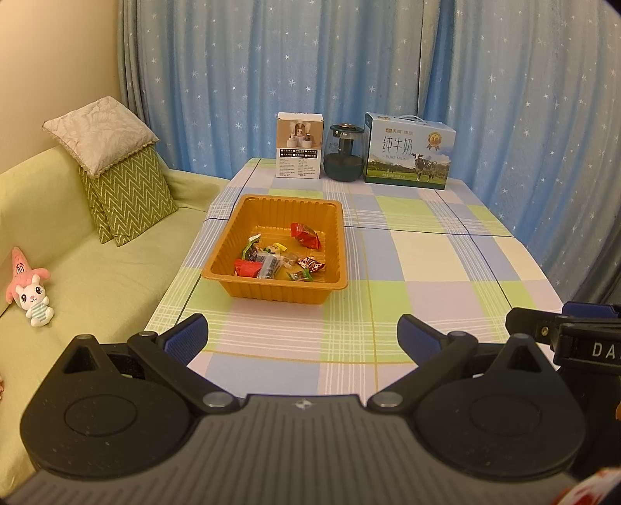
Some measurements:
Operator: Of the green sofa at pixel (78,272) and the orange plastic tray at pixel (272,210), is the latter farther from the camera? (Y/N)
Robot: N
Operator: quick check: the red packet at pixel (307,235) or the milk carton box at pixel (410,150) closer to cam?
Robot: the red packet
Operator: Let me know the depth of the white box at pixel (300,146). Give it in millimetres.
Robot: 813 millimetres
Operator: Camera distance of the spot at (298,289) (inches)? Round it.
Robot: 17 inches
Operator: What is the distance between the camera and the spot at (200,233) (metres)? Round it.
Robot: 0.61 metres
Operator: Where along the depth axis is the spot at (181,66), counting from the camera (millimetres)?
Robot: 1122 millimetres
